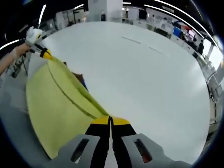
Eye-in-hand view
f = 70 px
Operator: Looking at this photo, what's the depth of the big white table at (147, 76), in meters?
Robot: Maybe 0.20 meters.
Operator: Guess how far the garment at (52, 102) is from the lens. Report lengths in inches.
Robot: Depth: 6 inches.
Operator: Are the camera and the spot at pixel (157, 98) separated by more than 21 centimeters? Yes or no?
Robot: no
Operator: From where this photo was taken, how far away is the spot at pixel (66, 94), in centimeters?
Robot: Roughly 16 centimeters from the viewpoint.
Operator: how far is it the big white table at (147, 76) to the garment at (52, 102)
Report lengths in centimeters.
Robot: Around 27 centimeters, point to point.
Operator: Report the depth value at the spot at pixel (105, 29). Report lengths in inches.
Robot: 20 inches.
